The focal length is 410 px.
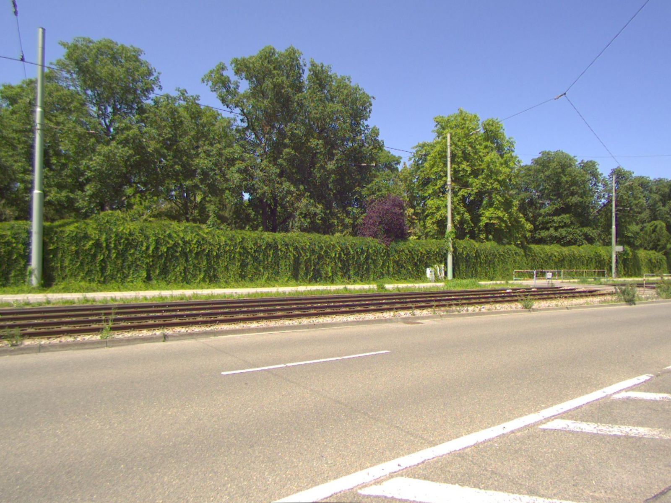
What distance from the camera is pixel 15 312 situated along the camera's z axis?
33.6 ft

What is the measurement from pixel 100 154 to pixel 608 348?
22.4 metres

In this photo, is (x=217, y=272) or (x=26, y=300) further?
(x=217, y=272)

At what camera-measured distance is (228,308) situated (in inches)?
474

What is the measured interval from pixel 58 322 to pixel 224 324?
13.3 feet

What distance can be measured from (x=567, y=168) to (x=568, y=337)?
45.9 m

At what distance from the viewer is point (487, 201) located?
4222 centimetres

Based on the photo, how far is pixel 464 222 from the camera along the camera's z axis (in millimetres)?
35868

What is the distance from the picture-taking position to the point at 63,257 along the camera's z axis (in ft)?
55.9

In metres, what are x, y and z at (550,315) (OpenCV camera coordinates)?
(5.92, 1.71, 11.64)

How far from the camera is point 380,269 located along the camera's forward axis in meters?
27.2

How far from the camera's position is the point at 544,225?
56.6 meters

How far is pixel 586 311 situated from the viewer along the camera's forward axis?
12.8m

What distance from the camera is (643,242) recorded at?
54640 mm

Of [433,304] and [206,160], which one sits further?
[206,160]

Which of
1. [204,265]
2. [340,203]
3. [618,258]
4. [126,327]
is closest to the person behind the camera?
[126,327]

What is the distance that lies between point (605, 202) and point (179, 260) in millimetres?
45588

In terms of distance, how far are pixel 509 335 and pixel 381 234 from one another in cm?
1934

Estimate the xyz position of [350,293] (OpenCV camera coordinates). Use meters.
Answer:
(0.64, 1.77, 18.33)

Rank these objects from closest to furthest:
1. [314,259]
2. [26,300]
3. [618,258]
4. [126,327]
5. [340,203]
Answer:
1. [126,327]
2. [26,300]
3. [314,259]
4. [340,203]
5. [618,258]

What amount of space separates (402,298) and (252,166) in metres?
17.3

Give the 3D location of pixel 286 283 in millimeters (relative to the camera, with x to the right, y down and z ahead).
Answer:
(-2617, 1646, 21692)

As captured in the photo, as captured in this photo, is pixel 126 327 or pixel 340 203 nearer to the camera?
pixel 126 327
